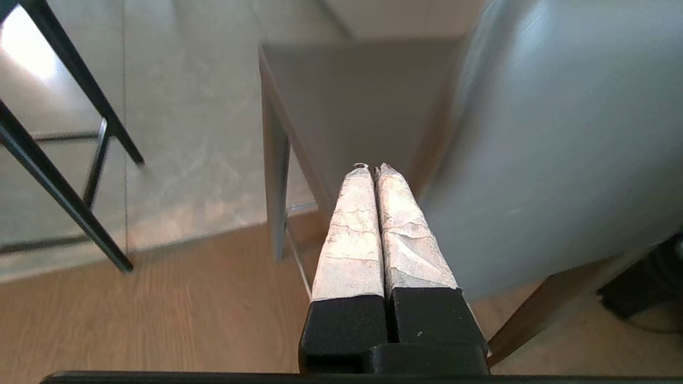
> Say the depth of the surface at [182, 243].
0.886 metres
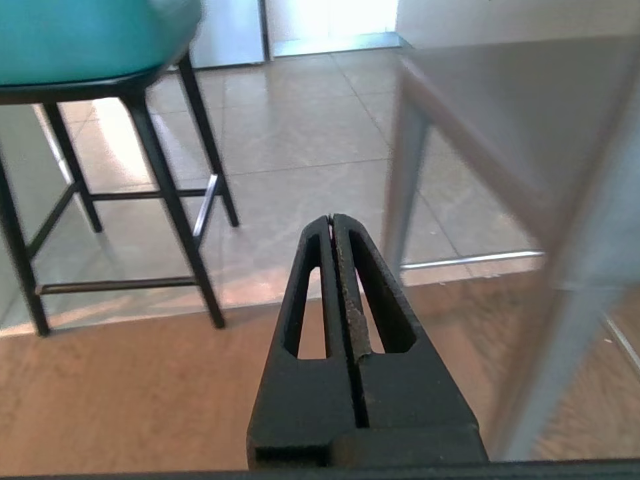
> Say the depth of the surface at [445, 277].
1.051 metres
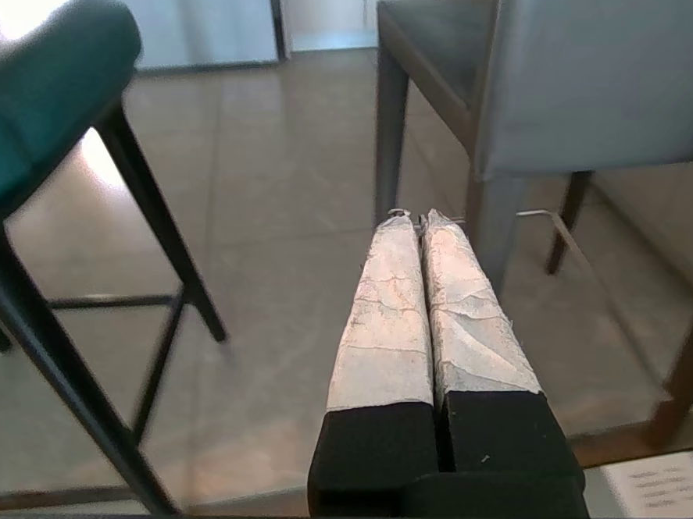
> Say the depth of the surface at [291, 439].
0.817 metres
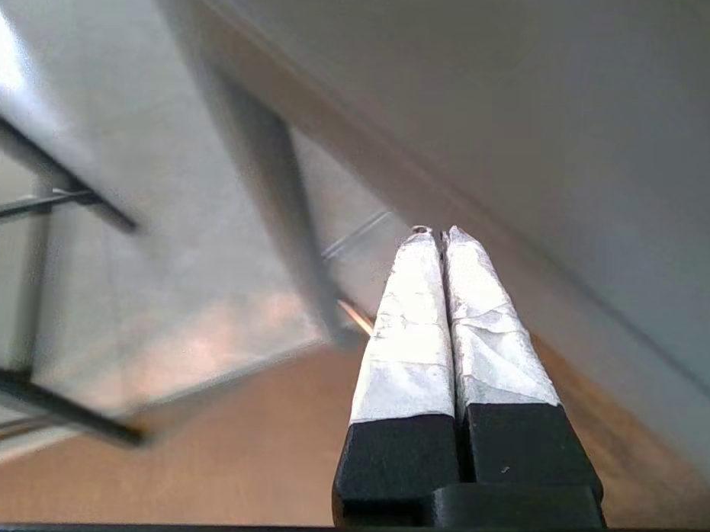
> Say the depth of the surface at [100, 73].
1.125 metres
